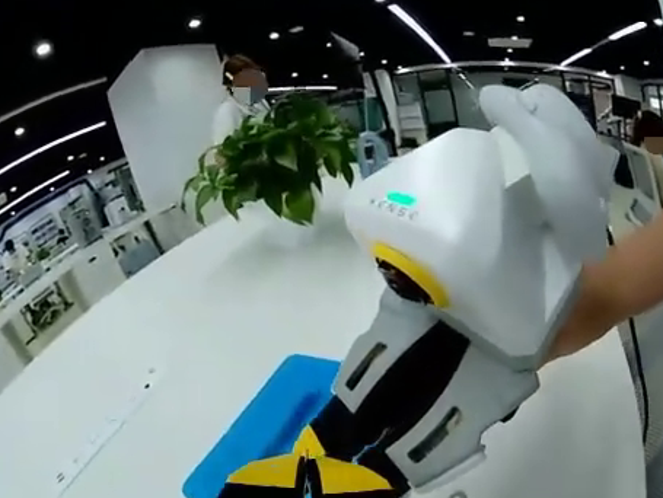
Please report the distance between the lens and point column 168, row 169. [m] Digits only.
2.51
Estimate the real-world distance between point column 124, row 171 and point column 50, row 305. [m] Digits only.
2.46
Tell me which of point column 75, row 175 and point column 296, row 249 sits nearer to the lens.
point column 296, row 249
What's the distance to point column 391, row 492 from the camera position, in m? Digits only.
0.07
Determine the distance from point column 47, row 340 to point column 168, row 169. [m] Digits only.
2.58
Camera distance of point column 50, row 305, in m? Digits only.
2.87
